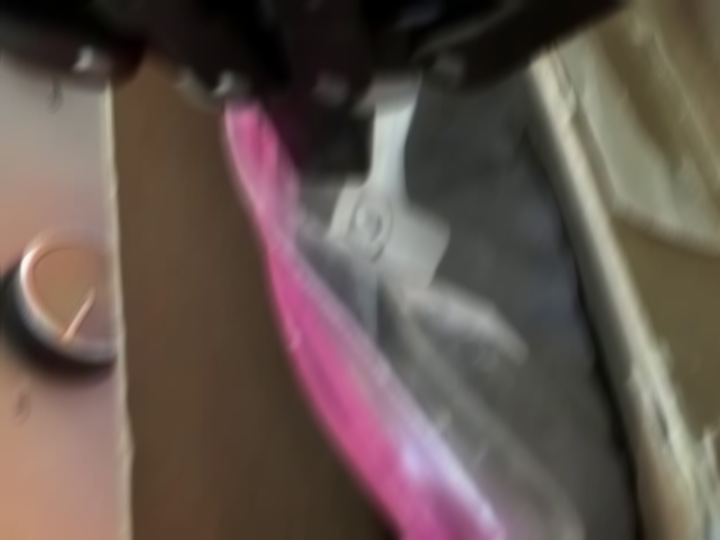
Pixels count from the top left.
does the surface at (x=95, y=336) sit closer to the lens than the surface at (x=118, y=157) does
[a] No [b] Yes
[a]
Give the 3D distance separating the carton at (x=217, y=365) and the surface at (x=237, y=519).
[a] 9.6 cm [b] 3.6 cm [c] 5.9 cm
[b]
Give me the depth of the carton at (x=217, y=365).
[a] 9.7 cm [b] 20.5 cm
[b]
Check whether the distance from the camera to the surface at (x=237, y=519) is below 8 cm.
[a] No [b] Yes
[a]
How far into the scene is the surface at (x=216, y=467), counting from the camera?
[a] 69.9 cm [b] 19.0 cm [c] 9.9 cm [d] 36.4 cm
[b]
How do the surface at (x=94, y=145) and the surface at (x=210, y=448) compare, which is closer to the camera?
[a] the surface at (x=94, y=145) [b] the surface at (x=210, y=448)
[b]
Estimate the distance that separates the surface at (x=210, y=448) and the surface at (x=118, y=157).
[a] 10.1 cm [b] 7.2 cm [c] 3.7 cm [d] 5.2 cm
[b]
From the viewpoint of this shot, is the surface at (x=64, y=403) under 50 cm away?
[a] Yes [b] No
[a]
